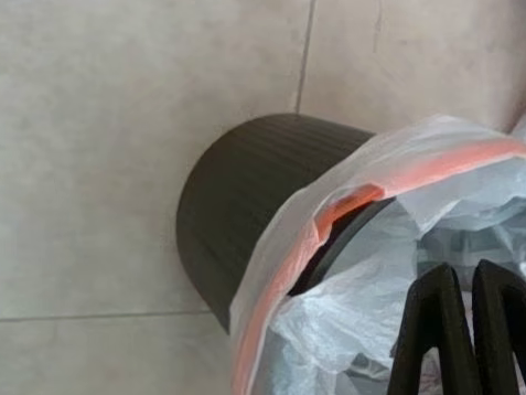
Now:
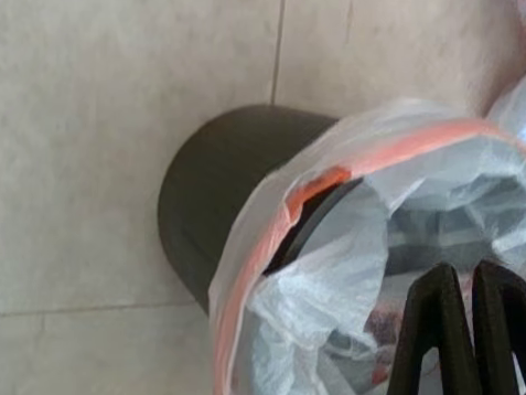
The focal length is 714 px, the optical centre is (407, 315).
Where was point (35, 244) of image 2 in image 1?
[51, 249]
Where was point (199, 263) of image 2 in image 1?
[217, 275]
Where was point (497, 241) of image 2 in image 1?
[525, 263]
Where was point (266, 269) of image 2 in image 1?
[291, 290]
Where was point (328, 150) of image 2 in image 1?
[360, 167]
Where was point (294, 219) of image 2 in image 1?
[323, 238]
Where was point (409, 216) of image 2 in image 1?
[434, 234]
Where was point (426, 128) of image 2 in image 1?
[460, 148]
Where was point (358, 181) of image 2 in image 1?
[390, 201]
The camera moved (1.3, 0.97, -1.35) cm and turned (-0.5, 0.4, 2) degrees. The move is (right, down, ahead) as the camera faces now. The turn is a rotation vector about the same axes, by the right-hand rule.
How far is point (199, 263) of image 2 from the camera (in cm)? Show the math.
In image 1: (217, 275)
Lens distortion: small
With the camera's turn undone = (217, 275) rotated by (0.5, -0.4, -2) degrees = (210, 275)
Parallax in y = 275 - 263 = 12 px
Pixels from centre = 275 - 315 = -40 px
Depth = (focal length * move down - pixels from centre * move ahead) / parallax = (714 * 0.97 - (-40) * (-1.35)) / 12 = (692.58 - 54) / 12 = 638.58 / 12 = 53.2 cm
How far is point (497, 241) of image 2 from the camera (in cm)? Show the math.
In image 1: (525, 263)
Lens distortion: small
With the camera's turn undone = (525, 263) rotated by (0.5, -0.4, -2) degrees = (518, 253)
Parallax in x = 518 - 497 = 21 px
Pixels from centre = 518 - 407 = 111 px
Depth = (focal length * move right - pixels from centre * move ahead) / parallax = (714 * 1.3 - 111 * (-1.35)) / 21 = (928.2 - (-149.85)) / 21 = 1078.05 / 21 = 51.3 cm
